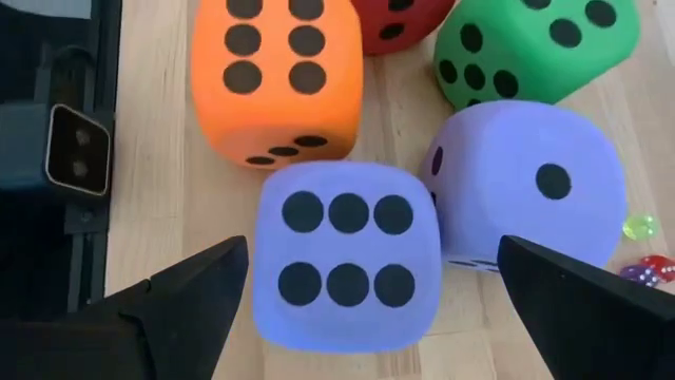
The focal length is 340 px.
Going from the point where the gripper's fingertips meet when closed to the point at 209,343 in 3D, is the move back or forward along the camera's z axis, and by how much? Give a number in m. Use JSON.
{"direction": "back", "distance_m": 0.026}

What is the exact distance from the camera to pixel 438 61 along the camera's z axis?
9.03 inches

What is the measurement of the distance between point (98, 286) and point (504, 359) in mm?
243

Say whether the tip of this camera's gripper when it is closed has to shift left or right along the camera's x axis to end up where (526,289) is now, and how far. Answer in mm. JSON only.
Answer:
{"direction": "right", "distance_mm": 40}

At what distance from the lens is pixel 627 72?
0.253 meters

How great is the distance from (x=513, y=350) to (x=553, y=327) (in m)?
0.150

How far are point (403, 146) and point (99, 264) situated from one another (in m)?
0.197

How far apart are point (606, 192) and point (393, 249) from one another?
95 millimetres

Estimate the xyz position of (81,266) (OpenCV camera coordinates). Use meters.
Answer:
(-0.148, 0.042, 0.196)

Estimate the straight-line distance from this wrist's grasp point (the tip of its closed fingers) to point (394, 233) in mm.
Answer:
27

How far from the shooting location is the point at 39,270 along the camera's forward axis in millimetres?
193

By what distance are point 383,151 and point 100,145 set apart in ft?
0.548

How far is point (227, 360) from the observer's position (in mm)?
193

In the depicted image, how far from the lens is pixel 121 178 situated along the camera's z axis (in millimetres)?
207

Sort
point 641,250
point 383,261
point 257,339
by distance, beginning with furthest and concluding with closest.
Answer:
point 641,250 → point 257,339 → point 383,261

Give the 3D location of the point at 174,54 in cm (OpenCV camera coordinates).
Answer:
(-10.8, -9.1, 22.4)

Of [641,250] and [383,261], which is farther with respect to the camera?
[641,250]

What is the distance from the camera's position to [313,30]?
0.491ft

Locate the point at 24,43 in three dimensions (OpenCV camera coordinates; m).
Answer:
(-0.201, -0.096, 0.219)

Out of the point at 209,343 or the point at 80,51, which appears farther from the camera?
the point at 80,51

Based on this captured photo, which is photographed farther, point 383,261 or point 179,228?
point 179,228

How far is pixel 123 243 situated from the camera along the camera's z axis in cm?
20.0

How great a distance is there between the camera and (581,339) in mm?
75

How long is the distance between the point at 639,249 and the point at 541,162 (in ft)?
0.494

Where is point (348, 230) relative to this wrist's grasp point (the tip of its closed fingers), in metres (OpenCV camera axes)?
(-0.007, -0.004, 0.024)

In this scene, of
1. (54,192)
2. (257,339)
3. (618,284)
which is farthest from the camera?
(257,339)

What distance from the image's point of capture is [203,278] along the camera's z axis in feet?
0.259
